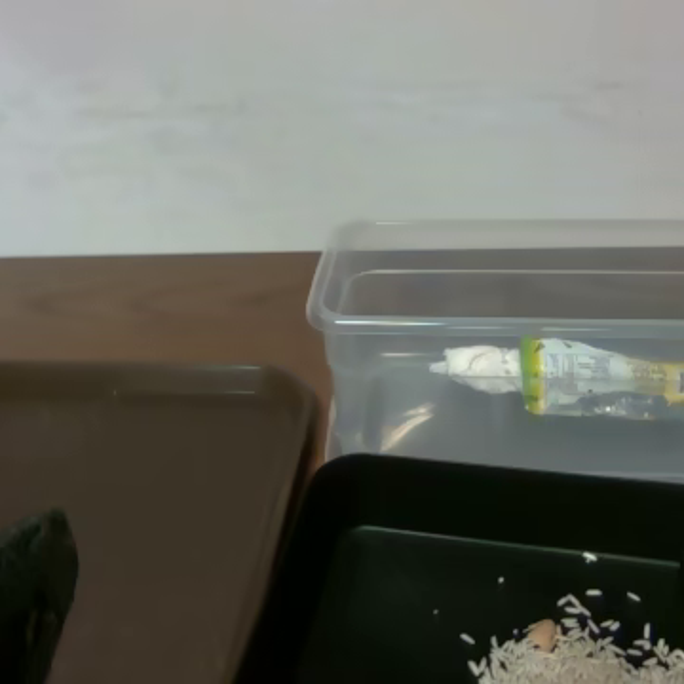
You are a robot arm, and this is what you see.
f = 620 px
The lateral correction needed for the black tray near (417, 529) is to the right.
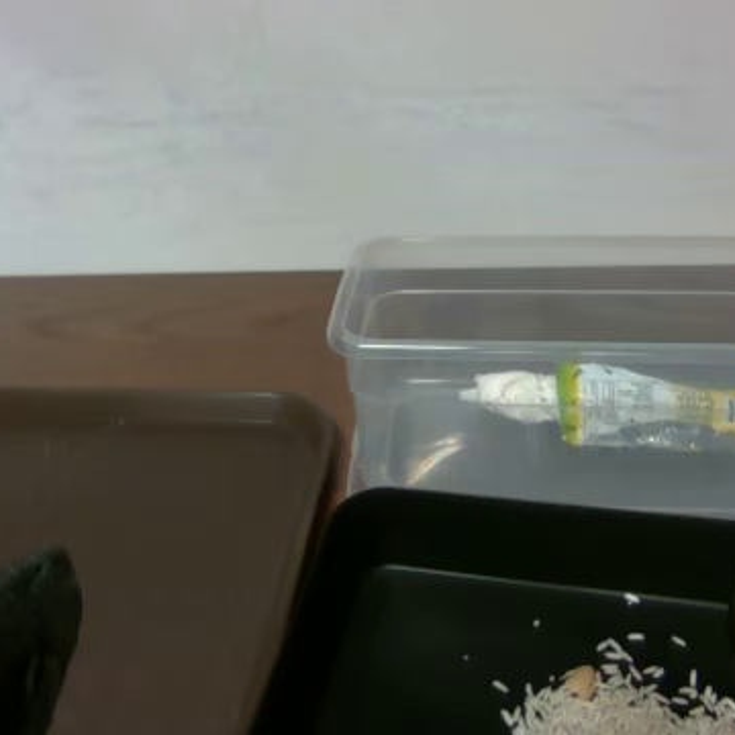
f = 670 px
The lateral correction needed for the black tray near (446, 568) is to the right.
